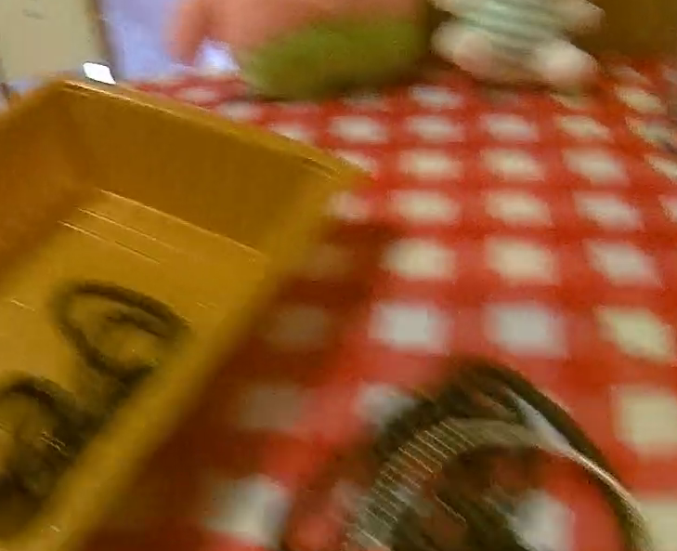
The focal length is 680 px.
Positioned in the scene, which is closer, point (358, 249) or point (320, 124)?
point (358, 249)

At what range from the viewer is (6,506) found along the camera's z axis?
24.5 cm

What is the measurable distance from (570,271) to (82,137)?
0.29 meters

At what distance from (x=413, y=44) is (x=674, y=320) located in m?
0.33

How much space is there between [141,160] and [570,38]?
345 mm

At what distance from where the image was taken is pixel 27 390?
0.29m

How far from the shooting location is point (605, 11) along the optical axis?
1.860 feet

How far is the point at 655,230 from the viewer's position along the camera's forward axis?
1.209 feet

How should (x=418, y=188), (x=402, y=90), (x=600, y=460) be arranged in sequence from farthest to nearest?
(x=402, y=90)
(x=418, y=188)
(x=600, y=460)

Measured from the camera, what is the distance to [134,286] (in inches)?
14.36

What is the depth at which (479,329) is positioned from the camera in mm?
321

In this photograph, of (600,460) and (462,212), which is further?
(462,212)

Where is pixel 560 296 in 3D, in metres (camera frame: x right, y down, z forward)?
(0.109, 0.007, 0.332)

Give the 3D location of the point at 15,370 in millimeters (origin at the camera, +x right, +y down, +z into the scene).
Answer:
(-157, 42, 311)

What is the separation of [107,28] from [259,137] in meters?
1.33

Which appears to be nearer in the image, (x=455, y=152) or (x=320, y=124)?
(x=455, y=152)

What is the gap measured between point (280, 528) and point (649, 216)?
0.909 feet

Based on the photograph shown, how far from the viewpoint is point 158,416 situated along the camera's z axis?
238mm

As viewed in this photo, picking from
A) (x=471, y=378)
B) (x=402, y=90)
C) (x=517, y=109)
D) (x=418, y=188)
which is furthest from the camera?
(x=402, y=90)

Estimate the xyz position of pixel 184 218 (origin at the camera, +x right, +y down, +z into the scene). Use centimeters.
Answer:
(-9.0, -3.5, 40.7)

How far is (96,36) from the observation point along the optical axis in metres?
1.48

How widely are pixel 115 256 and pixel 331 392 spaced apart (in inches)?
6.19

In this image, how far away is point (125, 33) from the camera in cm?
155.1
